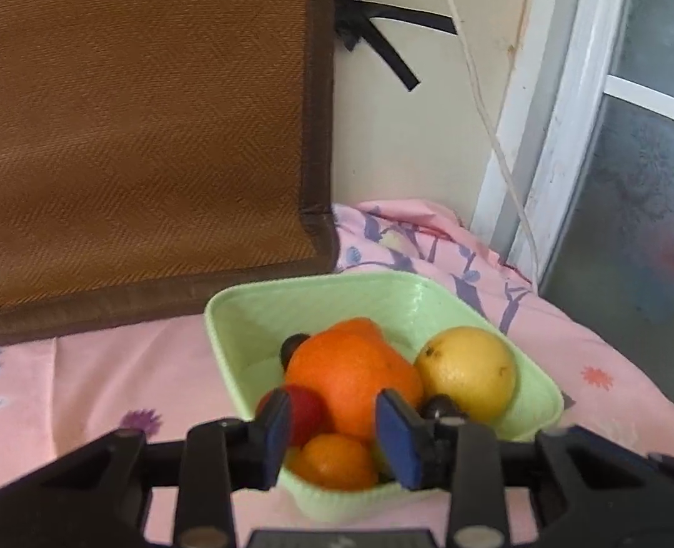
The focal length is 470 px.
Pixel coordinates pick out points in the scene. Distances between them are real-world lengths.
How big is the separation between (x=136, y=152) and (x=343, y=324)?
0.770 feet

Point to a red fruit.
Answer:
(302, 410)

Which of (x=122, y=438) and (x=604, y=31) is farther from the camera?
(x=604, y=31)

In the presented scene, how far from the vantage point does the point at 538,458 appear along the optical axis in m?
0.087

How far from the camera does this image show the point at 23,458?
199 mm

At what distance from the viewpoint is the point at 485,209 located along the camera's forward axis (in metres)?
0.609

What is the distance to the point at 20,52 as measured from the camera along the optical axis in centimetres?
26.8

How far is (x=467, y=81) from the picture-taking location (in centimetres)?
51.4

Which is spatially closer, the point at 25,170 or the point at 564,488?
the point at 564,488

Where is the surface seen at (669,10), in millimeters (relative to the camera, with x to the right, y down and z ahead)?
(356, -289, 345)

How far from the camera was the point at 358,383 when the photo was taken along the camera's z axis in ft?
0.709

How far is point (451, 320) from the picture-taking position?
324 millimetres

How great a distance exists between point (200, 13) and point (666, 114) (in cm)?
46.1

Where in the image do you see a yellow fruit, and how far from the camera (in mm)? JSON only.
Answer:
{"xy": [466, 374], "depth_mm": 243}

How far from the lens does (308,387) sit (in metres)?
0.221

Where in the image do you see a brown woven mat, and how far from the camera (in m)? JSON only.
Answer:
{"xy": [111, 125], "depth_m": 0.334}

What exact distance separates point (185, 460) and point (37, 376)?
24.6 cm

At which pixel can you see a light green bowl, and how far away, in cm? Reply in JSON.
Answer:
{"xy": [267, 300], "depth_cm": 30.4}

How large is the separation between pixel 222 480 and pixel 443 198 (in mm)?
553

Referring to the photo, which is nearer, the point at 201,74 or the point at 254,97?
the point at 201,74

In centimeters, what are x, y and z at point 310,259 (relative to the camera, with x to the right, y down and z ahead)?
(-2.5, -1.4, 43.8)

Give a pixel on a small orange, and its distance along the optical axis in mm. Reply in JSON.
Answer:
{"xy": [336, 462], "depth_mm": 192}
